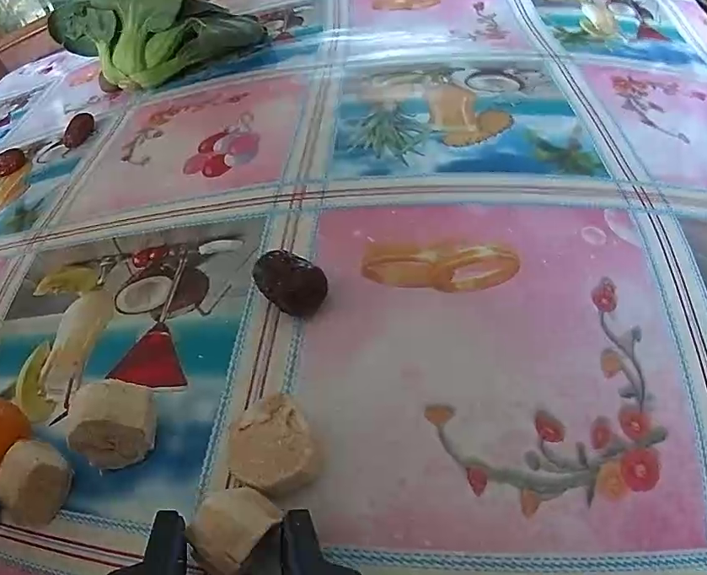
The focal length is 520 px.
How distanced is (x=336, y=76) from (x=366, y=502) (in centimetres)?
25.0

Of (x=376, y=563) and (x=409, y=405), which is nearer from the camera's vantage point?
(x=376, y=563)

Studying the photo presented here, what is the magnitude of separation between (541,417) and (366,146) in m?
0.147

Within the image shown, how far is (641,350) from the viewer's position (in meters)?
0.143

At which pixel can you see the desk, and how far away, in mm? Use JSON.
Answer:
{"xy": [492, 360], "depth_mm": 147}

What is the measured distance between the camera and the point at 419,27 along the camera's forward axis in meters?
0.337

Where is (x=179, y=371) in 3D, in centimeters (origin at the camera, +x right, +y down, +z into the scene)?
(-5.6, 2.7, 16.0)

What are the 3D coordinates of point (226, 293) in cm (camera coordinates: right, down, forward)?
(-4.5, 0.2, 18.0)

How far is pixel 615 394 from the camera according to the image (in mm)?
134

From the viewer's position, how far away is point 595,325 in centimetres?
15.1

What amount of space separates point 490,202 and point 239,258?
0.321ft

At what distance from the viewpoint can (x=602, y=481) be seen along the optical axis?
4.63 inches

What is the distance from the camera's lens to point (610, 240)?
0.573 ft

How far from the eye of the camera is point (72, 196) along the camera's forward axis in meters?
0.258

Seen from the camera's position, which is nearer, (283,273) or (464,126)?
(283,273)

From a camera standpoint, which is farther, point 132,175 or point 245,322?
point 132,175

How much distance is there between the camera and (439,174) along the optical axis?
0.693 ft

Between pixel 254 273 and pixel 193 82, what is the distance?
23.2 cm
